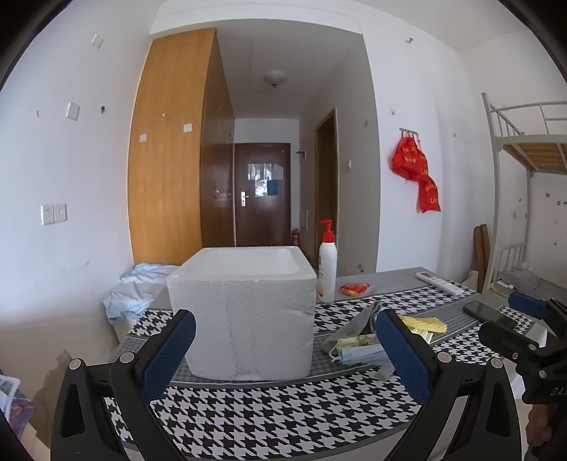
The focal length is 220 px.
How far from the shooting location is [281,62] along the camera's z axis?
177.2 centimetres

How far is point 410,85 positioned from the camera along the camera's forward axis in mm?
1272

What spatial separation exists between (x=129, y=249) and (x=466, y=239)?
3.052m

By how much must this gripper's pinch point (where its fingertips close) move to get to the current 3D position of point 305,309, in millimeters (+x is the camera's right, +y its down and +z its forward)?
(24, 38, 118)

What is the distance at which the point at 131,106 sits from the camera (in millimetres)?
1072

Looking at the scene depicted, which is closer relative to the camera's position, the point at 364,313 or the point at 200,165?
the point at 364,313

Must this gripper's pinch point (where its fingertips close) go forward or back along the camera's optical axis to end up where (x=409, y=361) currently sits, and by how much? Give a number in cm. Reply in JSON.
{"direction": "back", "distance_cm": 6.1}

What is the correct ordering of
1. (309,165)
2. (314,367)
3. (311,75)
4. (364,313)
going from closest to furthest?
(314,367)
(364,313)
(311,75)
(309,165)

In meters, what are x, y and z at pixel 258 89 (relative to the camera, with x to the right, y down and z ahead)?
(-0.360, -2.151, 2.403)

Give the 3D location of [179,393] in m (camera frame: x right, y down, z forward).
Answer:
(-0.149, 0.206, 0.229)

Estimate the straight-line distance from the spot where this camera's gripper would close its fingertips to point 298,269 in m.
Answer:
0.148

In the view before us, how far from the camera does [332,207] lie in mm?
2801

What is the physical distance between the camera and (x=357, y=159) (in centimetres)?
172.8

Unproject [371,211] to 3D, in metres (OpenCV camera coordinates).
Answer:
(0.667, -0.272, 1.581)

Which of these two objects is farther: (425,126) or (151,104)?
(425,126)

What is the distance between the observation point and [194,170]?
1.320 metres

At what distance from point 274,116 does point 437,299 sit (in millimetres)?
4008

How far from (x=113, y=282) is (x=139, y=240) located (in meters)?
0.392

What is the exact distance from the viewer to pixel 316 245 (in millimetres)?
3069

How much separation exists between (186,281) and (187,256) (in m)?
1.343

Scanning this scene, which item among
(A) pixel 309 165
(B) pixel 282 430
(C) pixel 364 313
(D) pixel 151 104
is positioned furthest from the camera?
(A) pixel 309 165

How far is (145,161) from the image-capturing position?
4.064 ft

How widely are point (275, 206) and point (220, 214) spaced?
1.764 metres

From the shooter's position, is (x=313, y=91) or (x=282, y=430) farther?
(x=313, y=91)

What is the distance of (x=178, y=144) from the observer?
125.6 cm

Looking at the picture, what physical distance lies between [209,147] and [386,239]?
1589mm

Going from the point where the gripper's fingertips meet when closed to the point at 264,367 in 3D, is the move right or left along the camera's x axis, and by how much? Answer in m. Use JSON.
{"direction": "left", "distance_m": 0.028}
